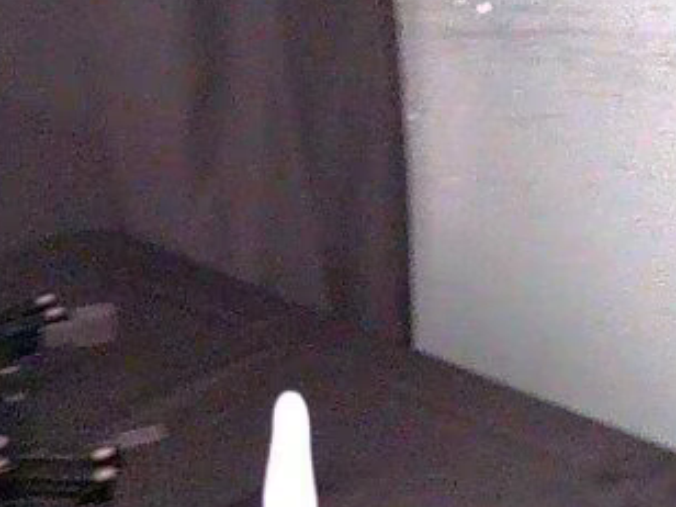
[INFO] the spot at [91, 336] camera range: 40.4 cm
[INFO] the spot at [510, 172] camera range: 86.6 cm
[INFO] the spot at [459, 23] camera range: 84.9 cm
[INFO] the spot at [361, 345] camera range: 61.2 cm
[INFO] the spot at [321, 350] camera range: 60.8 cm
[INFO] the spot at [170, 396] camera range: 56.2 cm
